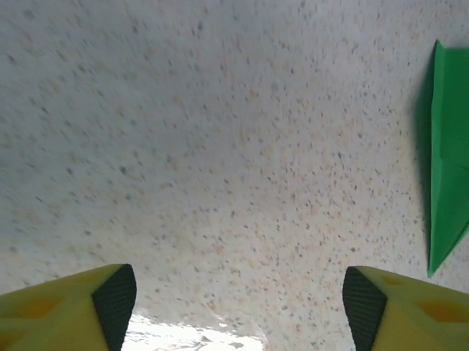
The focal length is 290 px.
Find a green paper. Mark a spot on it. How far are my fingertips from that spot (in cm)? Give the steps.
Where the fingertips would meet: at (238, 279), depth ~ 9.3 cm
Green paper: at (450, 105), depth ~ 25.6 cm
Ahead = object depth - fingertip depth = 25.6 - 9.3 = 16.3 cm
Right of the fingertips ~ 19.4 cm
Down from the fingertips ~ -9.7 cm
Distance = sqrt(ahead**2 + right**2 + down**2) = sqrt(16.3**2 + 19.4**2 + (-9.7)**2) = 27.1 cm
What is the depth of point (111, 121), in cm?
16.6
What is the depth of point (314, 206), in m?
0.211
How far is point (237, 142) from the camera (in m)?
0.192
